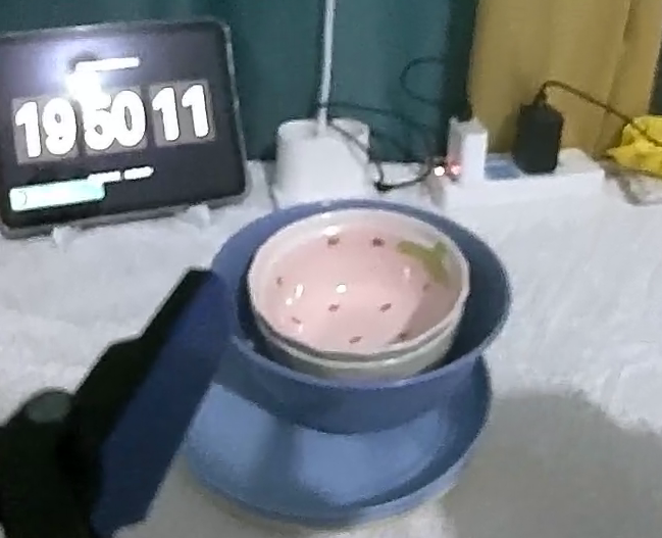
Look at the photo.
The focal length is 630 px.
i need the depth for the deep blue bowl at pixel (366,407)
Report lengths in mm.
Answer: 309 millimeters
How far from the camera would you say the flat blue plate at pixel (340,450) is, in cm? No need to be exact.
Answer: 35 centimeters
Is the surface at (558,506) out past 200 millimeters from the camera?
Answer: yes
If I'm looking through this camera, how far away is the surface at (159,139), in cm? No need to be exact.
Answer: 57 centimeters
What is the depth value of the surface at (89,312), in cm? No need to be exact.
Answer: 47 centimeters
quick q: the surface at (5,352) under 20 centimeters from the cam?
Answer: no
